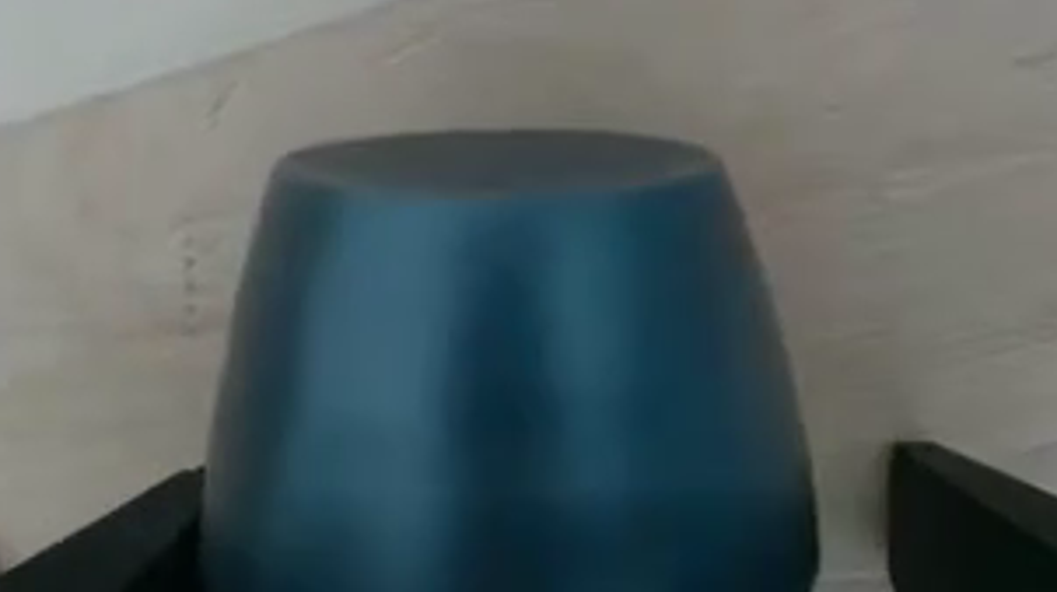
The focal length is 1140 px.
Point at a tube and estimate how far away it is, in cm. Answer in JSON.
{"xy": [509, 471], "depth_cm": 7.3}
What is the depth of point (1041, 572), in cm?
8.2
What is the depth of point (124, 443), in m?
0.101
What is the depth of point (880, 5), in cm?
8.5
